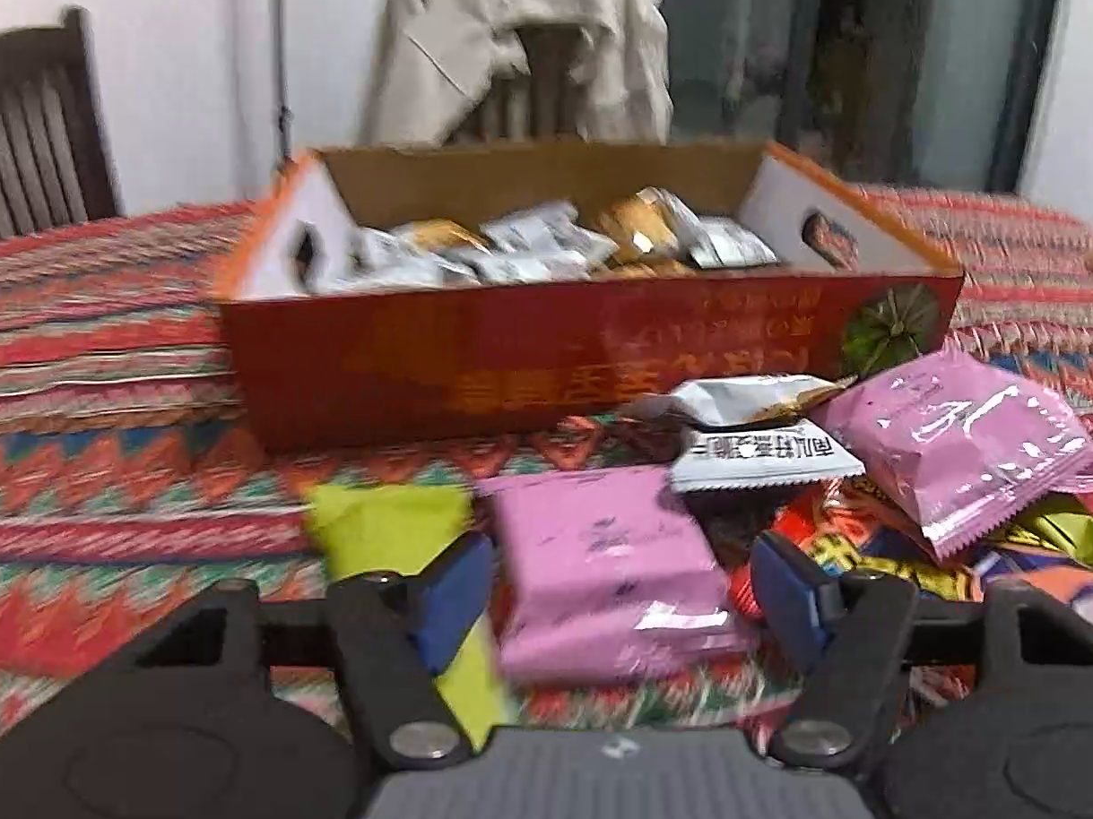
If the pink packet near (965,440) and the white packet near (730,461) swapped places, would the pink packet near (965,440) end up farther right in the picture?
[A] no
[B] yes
A
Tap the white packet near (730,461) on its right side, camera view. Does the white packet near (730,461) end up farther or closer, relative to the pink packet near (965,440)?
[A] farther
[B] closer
A
